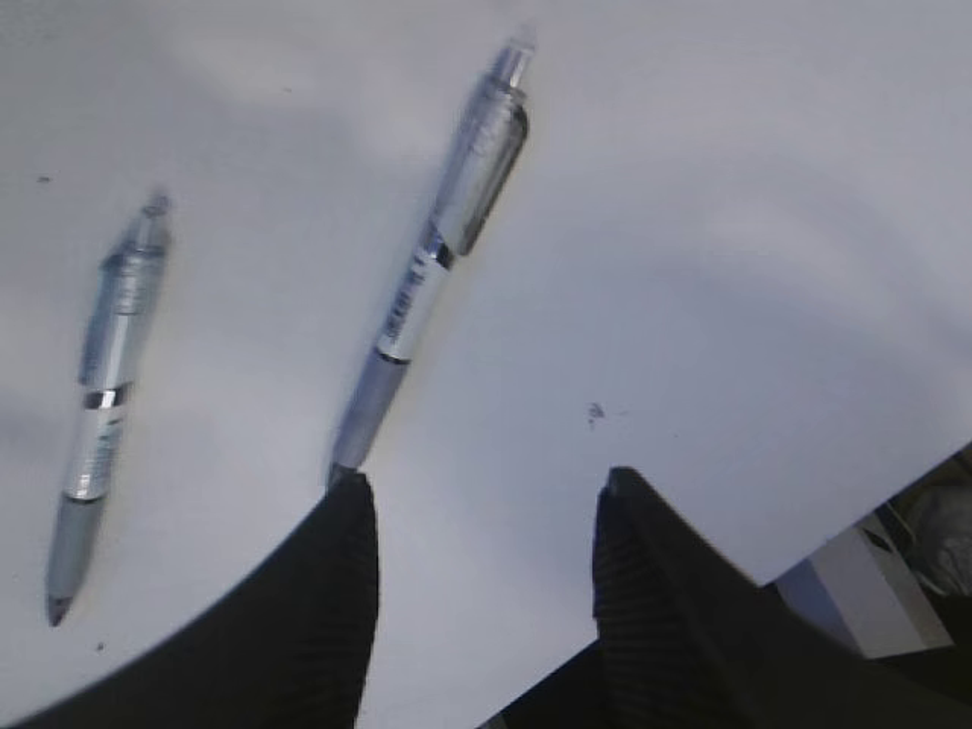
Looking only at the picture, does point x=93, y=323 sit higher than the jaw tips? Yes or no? Yes.
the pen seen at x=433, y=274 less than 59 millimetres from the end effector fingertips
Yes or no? No.
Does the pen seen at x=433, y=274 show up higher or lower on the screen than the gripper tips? Higher.
